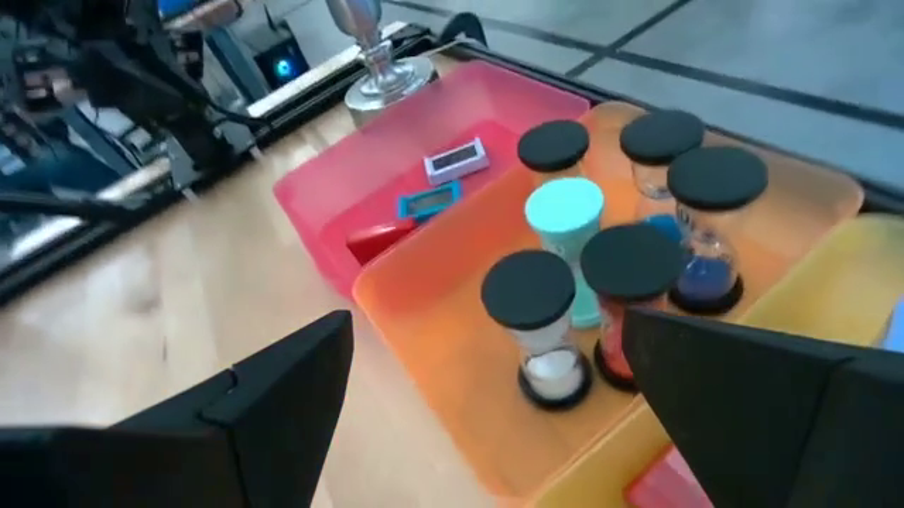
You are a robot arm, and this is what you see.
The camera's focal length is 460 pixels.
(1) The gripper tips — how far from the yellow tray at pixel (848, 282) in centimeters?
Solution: Approx. 25.4 cm.
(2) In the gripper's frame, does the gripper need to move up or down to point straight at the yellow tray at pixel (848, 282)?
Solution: Down.
